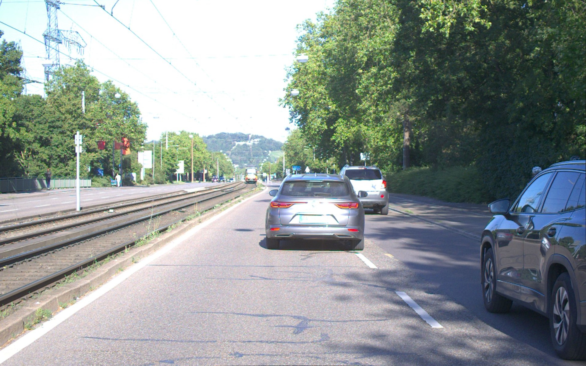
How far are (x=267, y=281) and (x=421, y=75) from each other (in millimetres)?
26368

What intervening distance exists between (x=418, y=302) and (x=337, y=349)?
11.5 ft

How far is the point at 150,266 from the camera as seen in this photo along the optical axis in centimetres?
1645

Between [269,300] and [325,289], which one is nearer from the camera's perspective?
[269,300]

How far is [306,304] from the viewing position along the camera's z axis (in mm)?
12124

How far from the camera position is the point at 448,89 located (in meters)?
40.0

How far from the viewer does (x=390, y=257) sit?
62.0ft

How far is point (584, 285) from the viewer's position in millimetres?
8186

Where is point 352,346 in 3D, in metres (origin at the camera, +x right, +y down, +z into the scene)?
(0.55, 1.47, 9.27)

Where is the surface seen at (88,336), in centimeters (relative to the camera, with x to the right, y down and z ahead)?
(-187, 144, 966)

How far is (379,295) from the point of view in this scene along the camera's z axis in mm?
13097

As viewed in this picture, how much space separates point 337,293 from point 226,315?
8.37 feet

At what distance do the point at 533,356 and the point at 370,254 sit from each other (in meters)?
10.1

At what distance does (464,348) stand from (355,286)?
4737 millimetres

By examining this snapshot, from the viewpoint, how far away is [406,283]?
14.5 m

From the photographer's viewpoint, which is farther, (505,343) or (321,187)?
(321,187)

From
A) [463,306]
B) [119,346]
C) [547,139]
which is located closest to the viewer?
[119,346]

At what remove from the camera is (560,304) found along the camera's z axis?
8.62 meters

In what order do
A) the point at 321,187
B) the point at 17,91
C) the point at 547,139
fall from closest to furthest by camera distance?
the point at 321,187 → the point at 547,139 → the point at 17,91

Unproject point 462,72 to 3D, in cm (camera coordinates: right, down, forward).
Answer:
(646, -402, 3945)

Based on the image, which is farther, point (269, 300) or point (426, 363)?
point (269, 300)

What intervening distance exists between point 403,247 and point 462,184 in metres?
28.6

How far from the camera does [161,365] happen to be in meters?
8.31
